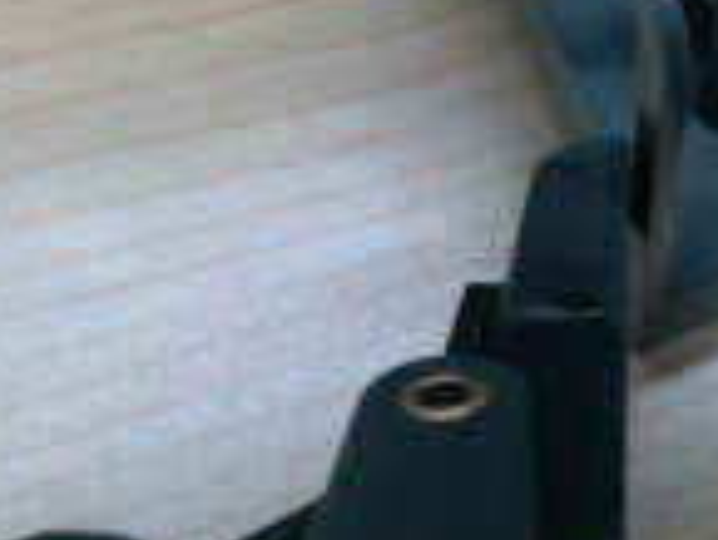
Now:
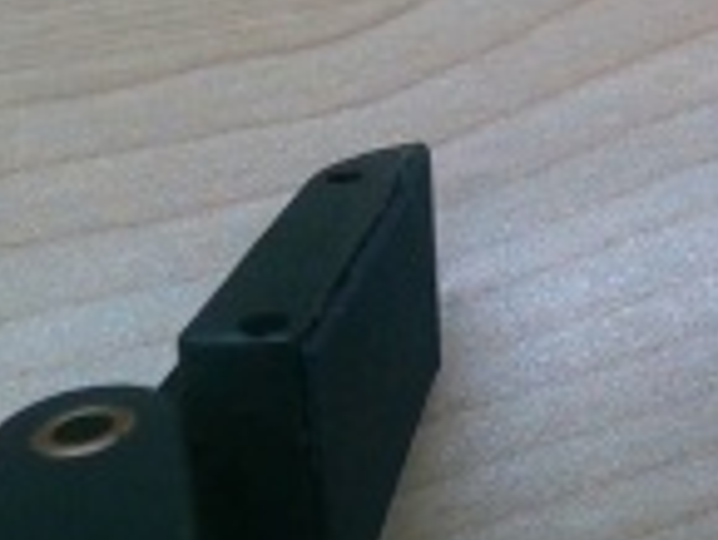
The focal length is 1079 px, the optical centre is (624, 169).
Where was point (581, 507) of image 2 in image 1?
hidden
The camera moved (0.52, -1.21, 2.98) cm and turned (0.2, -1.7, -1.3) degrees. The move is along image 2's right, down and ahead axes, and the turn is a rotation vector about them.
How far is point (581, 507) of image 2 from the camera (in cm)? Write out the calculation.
Match in image 1: hidden, so can't triangulate
Depth ≈ 10.1 cm
